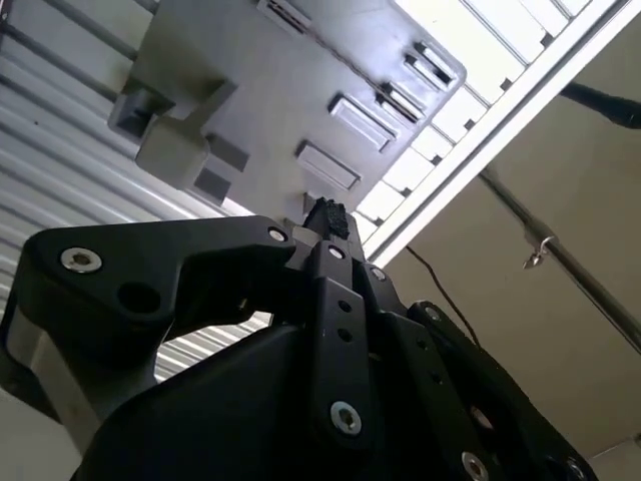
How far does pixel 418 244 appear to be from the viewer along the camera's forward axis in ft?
4.408

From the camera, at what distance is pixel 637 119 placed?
54.8 cm

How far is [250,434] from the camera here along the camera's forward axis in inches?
2.36

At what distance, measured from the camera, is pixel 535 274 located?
143.7 cm

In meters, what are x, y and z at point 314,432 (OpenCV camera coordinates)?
(-0.001, 0.029, 0.060)

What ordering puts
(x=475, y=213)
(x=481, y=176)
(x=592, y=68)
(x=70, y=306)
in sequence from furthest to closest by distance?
(x=475, y=213), (x=592, y=68), (x=481, y=176), (x=70, y=306)

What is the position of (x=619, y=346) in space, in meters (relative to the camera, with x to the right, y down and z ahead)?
(1.275, 0.452, 1.665)

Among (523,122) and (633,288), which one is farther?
(633,288)

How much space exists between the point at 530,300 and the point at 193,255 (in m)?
1.668

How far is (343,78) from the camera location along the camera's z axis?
12.12 inches

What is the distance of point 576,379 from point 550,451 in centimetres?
213.3

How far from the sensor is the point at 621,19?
294 millimetres

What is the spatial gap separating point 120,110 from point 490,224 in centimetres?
125.1

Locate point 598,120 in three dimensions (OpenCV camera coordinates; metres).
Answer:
(0.791, -0.338, 1.112)

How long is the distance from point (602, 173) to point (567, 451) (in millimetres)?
1409

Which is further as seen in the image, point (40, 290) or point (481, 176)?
point (481, 176)

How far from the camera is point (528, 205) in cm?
126.2

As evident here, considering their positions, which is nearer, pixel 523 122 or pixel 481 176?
pixel 523 122

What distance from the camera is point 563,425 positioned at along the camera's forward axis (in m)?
1.984

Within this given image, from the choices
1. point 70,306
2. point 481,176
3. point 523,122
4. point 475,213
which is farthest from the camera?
point 475,213

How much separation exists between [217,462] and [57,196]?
15.57 inches

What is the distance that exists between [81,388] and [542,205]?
142.4cm

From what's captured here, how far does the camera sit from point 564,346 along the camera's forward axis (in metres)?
1.664
